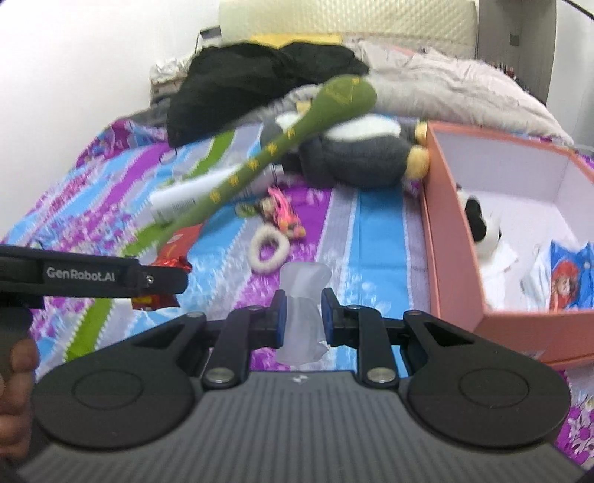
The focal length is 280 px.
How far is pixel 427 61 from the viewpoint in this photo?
90.9 cm

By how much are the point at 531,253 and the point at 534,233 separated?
5.5 cm

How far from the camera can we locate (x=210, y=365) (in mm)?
65

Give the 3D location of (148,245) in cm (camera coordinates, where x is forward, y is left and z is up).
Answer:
(39.6, 24.4, -2.2)

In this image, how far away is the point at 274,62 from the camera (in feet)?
2.05

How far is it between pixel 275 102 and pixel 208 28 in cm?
171.0

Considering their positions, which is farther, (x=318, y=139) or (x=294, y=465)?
(x=318, y=139)

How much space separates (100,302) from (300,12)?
78.10 inches

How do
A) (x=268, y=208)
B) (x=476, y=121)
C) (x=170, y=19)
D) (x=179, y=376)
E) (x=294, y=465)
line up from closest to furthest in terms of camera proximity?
(x=294, y=465), (x=179, y=376), (x=268, y=208), (x=476, y=121), (x=170, y=19)

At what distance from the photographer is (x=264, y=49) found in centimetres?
63.9

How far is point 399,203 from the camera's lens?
0.42 m

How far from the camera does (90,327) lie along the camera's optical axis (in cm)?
27.8

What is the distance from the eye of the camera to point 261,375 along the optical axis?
0.06 meters

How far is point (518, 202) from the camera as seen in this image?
389 mm

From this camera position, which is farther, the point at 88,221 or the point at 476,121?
the point at 476,121

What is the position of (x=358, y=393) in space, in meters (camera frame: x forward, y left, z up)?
(0.055, -0.013, -0.038)

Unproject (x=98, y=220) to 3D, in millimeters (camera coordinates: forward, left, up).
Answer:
(470, 426, 23)

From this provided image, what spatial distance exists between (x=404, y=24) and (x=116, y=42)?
6.181 ft

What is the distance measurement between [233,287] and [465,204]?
12.55 inches

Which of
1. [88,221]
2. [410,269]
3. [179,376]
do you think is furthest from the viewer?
[88,221]

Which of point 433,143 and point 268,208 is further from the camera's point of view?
point 268,208

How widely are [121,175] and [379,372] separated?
73.5 centimetres

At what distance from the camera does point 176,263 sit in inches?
7.91
